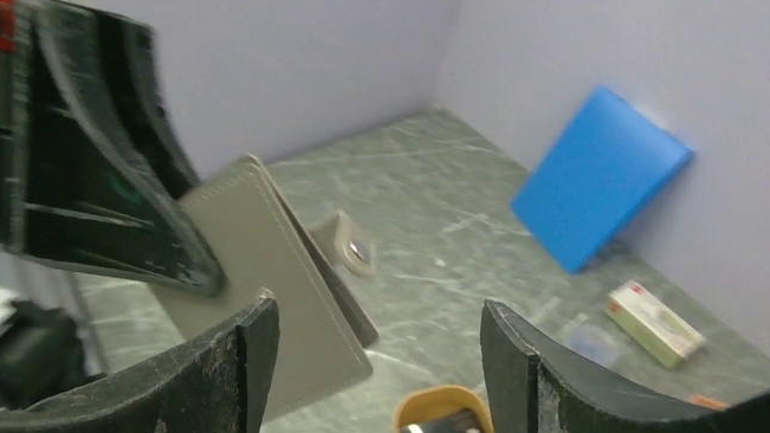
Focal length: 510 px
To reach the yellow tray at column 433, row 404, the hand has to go right.
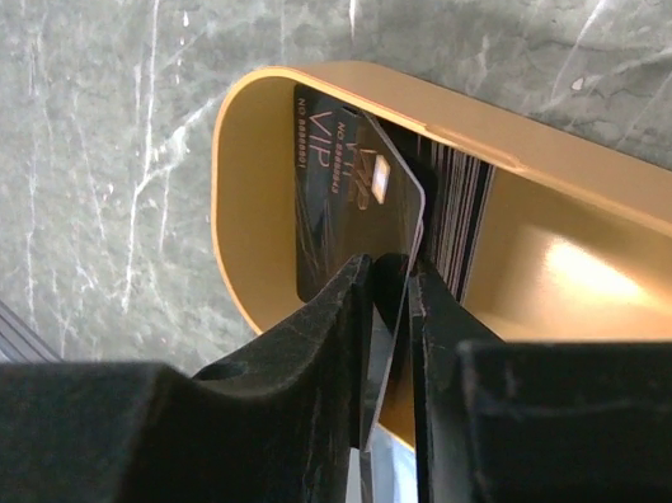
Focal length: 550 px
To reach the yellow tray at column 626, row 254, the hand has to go right.
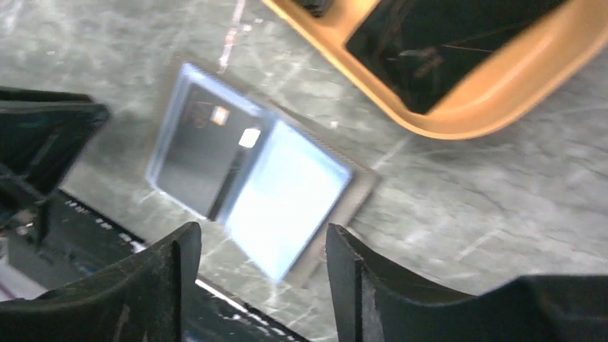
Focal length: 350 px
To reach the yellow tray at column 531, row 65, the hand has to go right.
